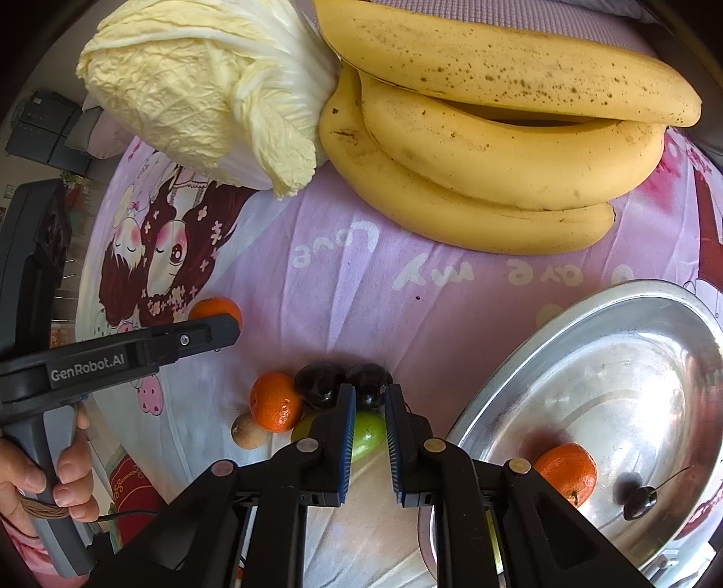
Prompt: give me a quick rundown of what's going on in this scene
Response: someone is using black grippers over a table covered with a pinkish cartoon-print cloth. a pale leafy cabbage and a bunch of bananas lie at the far side, with small orange, green, dark and brown round items nearer the gripper. a silvery oval plate on the right already holds an orange fruit and a small dark item.

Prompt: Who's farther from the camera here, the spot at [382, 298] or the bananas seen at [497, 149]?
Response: The spot at [382, 298]

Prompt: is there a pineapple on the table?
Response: no, there isn't one

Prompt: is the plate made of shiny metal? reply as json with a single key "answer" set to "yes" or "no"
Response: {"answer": "yes"}

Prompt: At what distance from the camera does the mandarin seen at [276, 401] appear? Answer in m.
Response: 0.162 m

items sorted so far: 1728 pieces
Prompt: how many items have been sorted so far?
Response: 1728 pieces

